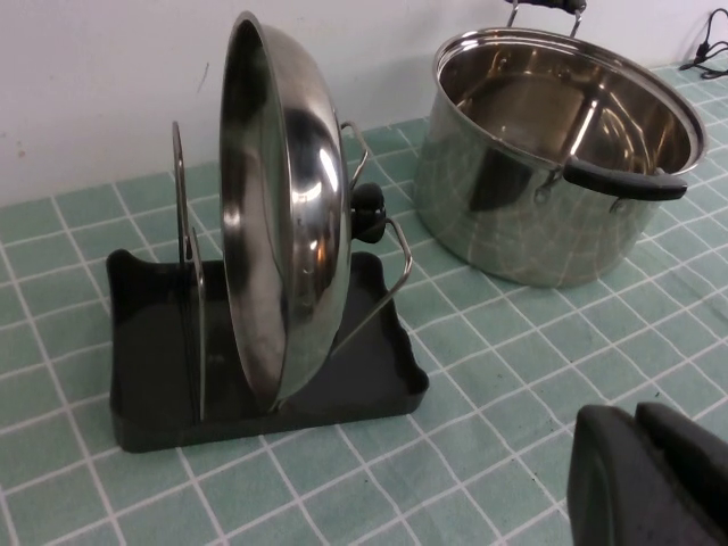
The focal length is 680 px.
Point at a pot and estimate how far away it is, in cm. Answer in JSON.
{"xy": [557, 147], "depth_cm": 70.7}
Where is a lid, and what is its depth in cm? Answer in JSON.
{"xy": [287, 159], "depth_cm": 33.4}
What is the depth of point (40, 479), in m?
0.414
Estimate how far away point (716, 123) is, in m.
0.949
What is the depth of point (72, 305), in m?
0.514
